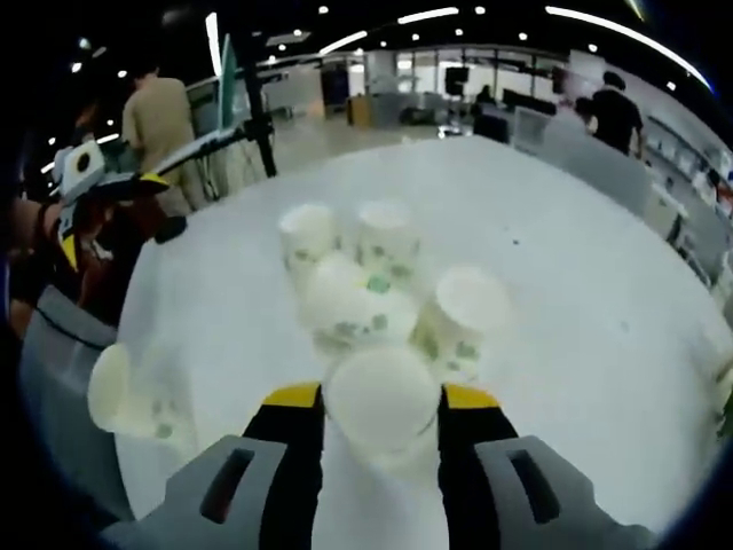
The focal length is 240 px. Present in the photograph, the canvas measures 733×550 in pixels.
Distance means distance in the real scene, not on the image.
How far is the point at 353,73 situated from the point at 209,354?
18.271ft

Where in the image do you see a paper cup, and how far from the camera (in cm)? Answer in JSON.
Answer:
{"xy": [381, 395], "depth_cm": 9.5}

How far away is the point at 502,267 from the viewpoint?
26.1cm

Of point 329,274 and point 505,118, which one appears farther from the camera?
point 505,118

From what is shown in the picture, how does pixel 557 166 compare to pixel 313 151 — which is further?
pixel 313 151

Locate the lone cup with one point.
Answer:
[124,395]

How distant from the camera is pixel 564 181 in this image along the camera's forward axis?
507mm

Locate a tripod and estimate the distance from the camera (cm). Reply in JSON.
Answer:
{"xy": [254, 109], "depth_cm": 47.4}

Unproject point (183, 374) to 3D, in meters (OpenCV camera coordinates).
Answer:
(-0.198, 0.095, 0.171)

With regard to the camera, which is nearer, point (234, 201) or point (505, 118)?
point (234, 201)

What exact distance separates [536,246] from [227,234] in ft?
1.573

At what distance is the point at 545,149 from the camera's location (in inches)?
25.50

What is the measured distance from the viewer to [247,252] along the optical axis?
11.92 inches

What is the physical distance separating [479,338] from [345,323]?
3.49 inches

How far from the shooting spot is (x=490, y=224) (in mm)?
327

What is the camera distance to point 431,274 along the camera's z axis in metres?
0.257

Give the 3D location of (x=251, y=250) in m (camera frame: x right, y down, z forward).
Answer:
(-0.181, -0.042, 0.305)

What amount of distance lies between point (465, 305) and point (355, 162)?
52.5 centimetres

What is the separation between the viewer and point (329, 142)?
3.743 m

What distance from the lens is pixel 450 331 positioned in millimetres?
128
